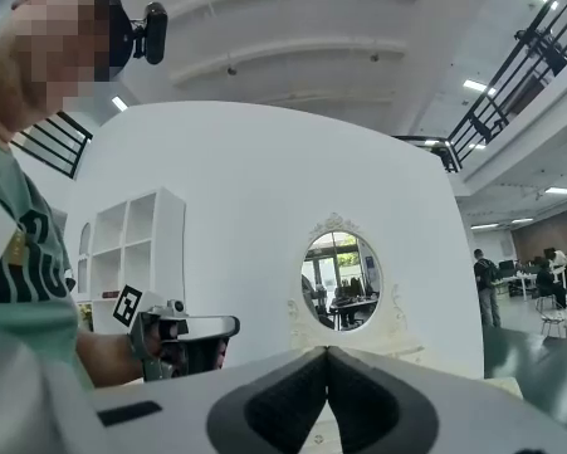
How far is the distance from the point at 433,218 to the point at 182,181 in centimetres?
174.6

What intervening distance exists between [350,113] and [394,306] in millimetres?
4979

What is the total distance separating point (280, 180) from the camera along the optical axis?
1205 millimetres

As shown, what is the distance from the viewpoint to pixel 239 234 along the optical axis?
114.9 centimetres

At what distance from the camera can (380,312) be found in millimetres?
842

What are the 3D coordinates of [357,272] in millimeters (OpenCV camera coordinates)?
(415, 253, 990)

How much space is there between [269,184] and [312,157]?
32.8cm

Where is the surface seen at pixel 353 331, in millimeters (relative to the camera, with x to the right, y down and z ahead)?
(354, 547, 846)

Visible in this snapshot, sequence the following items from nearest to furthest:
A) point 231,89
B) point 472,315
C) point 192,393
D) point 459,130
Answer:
point 192,393, point 472,315, point 459,130, point 231,89

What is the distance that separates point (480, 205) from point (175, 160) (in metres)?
5.31

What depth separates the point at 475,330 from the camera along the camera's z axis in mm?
684

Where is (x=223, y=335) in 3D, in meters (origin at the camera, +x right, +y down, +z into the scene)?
(-0.082, 0.133, 0.219)

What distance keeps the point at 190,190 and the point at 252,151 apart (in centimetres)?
50.7

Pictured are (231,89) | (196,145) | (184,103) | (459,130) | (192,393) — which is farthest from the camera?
(231,89)

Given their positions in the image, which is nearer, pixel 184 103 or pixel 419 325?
pixel 419 325

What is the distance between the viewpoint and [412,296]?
0.83m

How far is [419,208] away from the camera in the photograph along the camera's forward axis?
39.34 inches

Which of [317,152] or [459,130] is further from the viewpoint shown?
[459,130]

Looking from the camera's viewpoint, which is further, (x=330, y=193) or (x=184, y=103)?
(x=184, y=103)

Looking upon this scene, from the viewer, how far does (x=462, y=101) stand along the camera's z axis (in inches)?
122.79

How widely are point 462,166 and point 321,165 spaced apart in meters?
3.29

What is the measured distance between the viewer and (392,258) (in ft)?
3.02

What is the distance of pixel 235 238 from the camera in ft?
3.77
